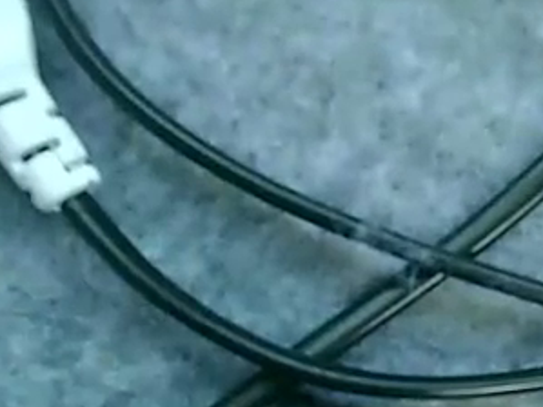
Prompt: Say the depth of the point at x=514, y=180. (Unit: millimetres) Answer in a sentence.
Response: Its depth is about 114 mm.

Prompt: Say the depth of the point at x=382, y=251. (Unit: millimetres) Answer in a sentence.
Response: Its depth is about 112 mm.

Prompt: Say the depth of the point at x=434, y=222. (Unit: millimetres) Answer in a sentence.
Response: Its depth is about 115 mm.

